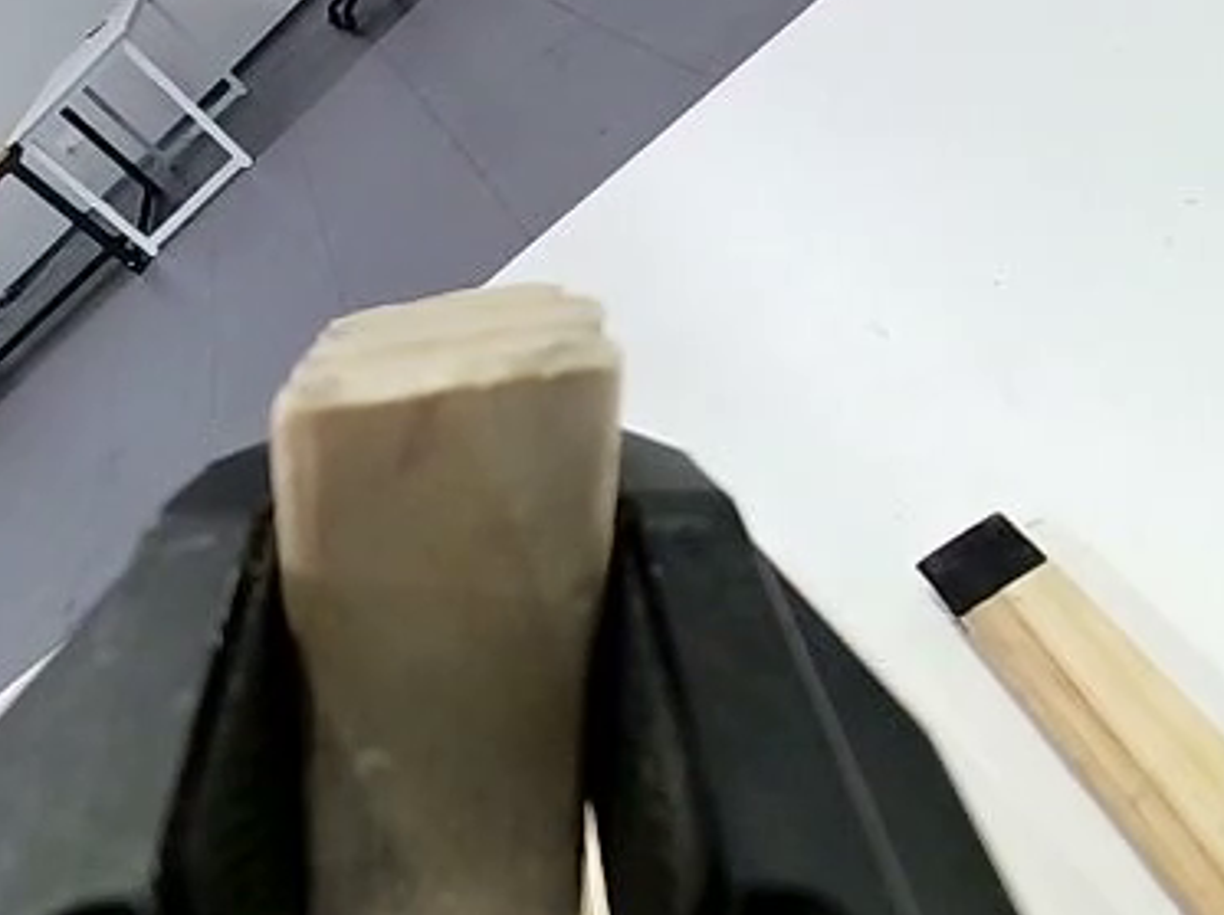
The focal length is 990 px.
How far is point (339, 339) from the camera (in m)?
0.07
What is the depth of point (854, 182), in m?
0.36
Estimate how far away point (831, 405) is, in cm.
30.9
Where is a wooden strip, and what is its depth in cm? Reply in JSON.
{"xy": [447, 427], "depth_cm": 6.7}
